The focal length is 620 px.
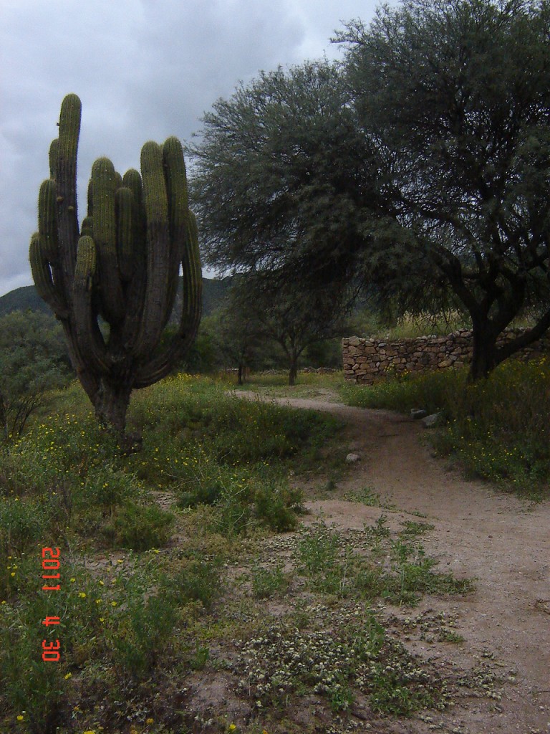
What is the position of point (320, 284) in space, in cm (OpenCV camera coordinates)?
(89, -161, 1224)

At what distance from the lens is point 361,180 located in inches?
444

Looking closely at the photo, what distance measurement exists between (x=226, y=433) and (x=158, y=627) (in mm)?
7702

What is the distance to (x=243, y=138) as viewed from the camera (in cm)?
1211

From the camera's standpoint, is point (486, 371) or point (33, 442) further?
point (486, 371)

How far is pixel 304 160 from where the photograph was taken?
11000 mm

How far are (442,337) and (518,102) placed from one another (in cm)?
963

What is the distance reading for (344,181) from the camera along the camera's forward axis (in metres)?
11.2

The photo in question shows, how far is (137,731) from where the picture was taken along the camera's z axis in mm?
2869

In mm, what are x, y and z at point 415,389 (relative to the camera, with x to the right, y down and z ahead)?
(3048, 491, 13547)

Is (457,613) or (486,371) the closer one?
(457,613)

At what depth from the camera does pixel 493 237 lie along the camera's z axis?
10211mm

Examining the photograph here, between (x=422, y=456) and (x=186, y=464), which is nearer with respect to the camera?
(x=186, y=464)

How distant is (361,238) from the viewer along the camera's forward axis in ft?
36.1

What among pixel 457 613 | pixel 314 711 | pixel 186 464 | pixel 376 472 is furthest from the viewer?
pixel 376 472

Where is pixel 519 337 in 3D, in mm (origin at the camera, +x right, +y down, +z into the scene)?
(4659, -552, 11852)

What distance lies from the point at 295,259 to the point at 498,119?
4287 millimetres

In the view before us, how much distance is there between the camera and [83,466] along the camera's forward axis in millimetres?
7242

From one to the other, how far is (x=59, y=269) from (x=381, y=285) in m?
6.18

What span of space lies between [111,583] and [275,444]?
6.46m

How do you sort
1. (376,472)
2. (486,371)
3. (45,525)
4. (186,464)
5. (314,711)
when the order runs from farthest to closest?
(486,371)
(376,472)
(186,464)
(45,525)
(314,711)

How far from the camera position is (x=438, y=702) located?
300cm

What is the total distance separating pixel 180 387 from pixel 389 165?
8.31 m
